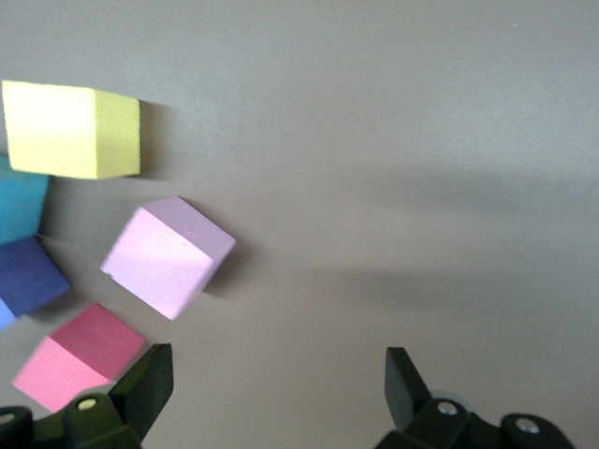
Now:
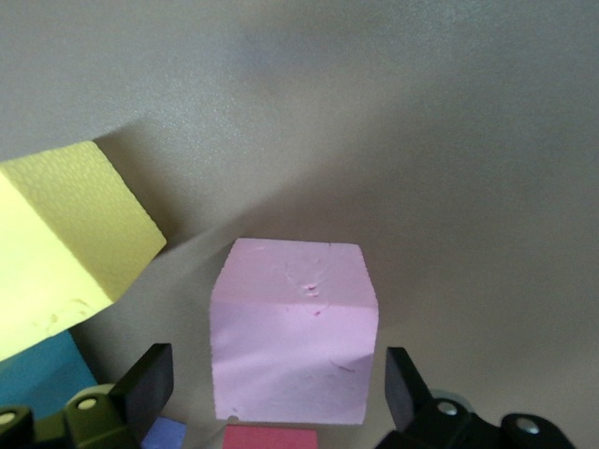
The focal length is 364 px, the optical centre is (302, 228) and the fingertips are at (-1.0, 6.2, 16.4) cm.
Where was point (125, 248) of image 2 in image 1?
[118, 160]
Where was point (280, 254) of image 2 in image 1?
[190, 215]
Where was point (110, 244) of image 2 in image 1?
[113, 153]
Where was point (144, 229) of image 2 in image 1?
[132, 158]
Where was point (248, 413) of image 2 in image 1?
[118, 276]
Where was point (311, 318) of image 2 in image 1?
[180, 245]
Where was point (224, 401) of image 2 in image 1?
[110, 262]
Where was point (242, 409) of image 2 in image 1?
[117, 271]
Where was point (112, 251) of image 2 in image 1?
[112, 157]
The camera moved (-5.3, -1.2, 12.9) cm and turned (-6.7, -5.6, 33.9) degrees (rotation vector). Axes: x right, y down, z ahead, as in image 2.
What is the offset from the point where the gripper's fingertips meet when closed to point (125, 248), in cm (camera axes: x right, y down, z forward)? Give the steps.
In image 1: (118, 160)
Lens distortion: small
With the camera's turn undone = (118, 160) rotated by (6.7, 5.6, -33.9) degrees = (139, 223)
Disparity in y = 223 - 248 = -25 px
Pixels from centre = 223 - 228 = -5 px
Depth = (focal length * move down - pixels from centre * move ahead) / disparity = (364 * (-1.2) - (-5) * 12.9) / (-25) = (-436.8 - (-64.5)) / (-25) = -372.3 / (-25) = 14.9 cm
Right of the camera = (x - centre x) * depth / focal length = (125 - 302) * 14.9 / 364 = -7.2 cm
Down from the camera = (y - centre y) * depth / focal length = (248 - 228) * 14.9 / 364 = 0.8 cm
Offset = (right, down, depth) - fingertips = (-7.2, 0.8, 14.9) - (-1.0, 6.2, 16.4) = (-6.2, -5.4, -1.5) cm
Between the fingers? no
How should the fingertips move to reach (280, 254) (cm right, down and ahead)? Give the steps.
In image 1: (190, 215)
Lens distortion: small
With the camera's turn undone = (190, 215) rotated by (6.7, 5.6, -33.9) degrees = (225, 229)
Disparity in x = 225 - 280 = -55 px
Pixels from centre = 225 - 302 = -77 px
Depth = (focal length * move right - pixels from centre * move ahead) / disparity = (364 * (-5.3) - (-77) * 12.9) / (-55) = (-1929.2 - (-993.3)) / (-55) = -935.9 / (-55) = 17.0 cm
Right of the camera = (x - centre x) * depth / focal length = (280 - 302) * 17.0 / 364 = -1.0 cm
Down from the camera = (y - centre y) * depth / focal length = (254 - 228) * 17.0 / 364 = 1.2 cm
Offset = (right, down, depth) - fingertips = (-1.0, 1.2, 17.0) - (-1.0, 6.2, 16.4) = (0.0, -5.0, 0.6) cm
Between the fingers? no
